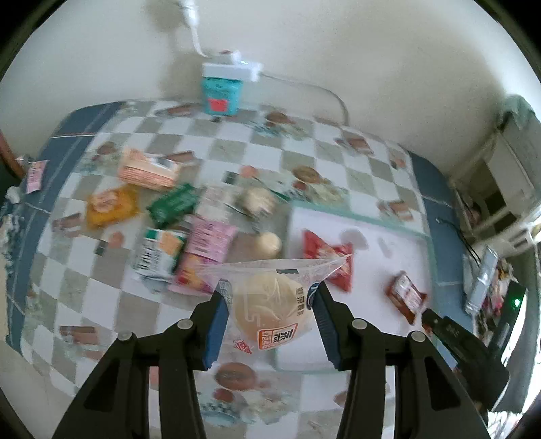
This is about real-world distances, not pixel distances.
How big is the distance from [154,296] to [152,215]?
11.3 centimetres

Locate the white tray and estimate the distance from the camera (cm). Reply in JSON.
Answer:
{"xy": [372, 230], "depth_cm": 33.7}

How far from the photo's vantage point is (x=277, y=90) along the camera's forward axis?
1.351ft

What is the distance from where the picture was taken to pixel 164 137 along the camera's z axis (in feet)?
1.18

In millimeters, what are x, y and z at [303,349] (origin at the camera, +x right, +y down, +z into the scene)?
(46, 157, 245)

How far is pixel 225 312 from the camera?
0.10m

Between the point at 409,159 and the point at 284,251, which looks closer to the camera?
the point at 284,251

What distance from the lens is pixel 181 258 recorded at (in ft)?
0.83

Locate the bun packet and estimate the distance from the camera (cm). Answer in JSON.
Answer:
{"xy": [271, 304], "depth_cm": 10.2}

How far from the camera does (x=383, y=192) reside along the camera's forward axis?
391 mm

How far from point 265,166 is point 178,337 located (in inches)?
13.20

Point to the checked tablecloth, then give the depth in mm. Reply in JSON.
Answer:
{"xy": [237, 142], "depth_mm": 380}

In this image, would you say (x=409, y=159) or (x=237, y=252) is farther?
(x=409, y=159)

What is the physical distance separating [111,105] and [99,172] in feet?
0.97

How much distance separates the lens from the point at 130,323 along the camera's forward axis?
0.22m

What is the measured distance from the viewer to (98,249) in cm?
24.8

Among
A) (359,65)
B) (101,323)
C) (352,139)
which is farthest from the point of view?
(352,139)

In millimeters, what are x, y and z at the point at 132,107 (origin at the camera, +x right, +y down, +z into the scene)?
(-363, -330, 389)

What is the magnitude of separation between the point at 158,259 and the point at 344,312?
0.23m

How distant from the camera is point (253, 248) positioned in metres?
0.30
